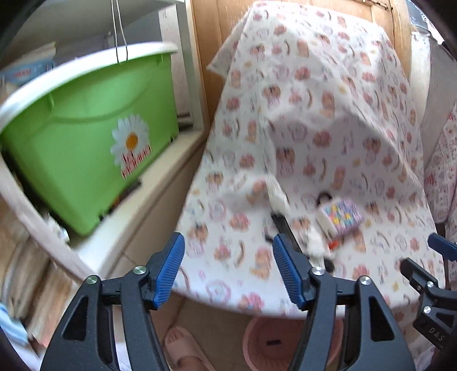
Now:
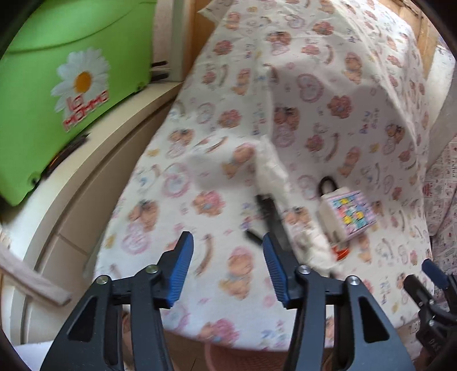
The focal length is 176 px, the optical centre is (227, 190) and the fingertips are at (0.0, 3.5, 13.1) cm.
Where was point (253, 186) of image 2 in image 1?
[269, 207]
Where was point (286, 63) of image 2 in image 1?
[279, 116]
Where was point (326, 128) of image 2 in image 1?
[315, 157]
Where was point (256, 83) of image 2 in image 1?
[260, 134]
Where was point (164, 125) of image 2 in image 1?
[200, 170]
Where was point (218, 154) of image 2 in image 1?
[242, 189]
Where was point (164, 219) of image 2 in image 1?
[212, 235]
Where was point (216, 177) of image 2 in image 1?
[243, 204]
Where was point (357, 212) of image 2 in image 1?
[345, 214]
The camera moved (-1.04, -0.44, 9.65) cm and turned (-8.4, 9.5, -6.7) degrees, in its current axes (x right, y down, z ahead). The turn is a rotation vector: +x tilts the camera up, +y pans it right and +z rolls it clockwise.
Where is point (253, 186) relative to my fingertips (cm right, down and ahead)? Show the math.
Match in image 1: (269, 207)
Lens distortion: too large to triangulate
Depth ≈ 20.0 cm
Right of the camera = (x − centre x) × depth / focal length = (253 − 227) × 20.0 / 176 = 3.0 cm
Down from the camera = (y − centre y) × depth / focal length = (186 − 190) × 20.0 / 176 = -0.5 cm
Offset = (right, down, depth) − fingertips = (3.0, -0.5, 20.0) − (0.0, 3.5, 13.1) = (3.0, -4.0, 6.9) cm
If I closed now, would that point be between the fingertips? no
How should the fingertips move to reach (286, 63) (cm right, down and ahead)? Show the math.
Match in image 1: (279, 116)
Lens distortion: too large to triangulate
Depth ≈ 15.7 cm
Right of the camera ≈ 7.0 cm
Down from the camera ≈ -14.9 cm
Offset = (right, down, depth) − fingertips = (7.0, -14.9, 15.7) − (0.0, 3.5, 13.1) = (7.0, -18.4, 2.6) cm
If I closed now, would that point be between the fingertips? no
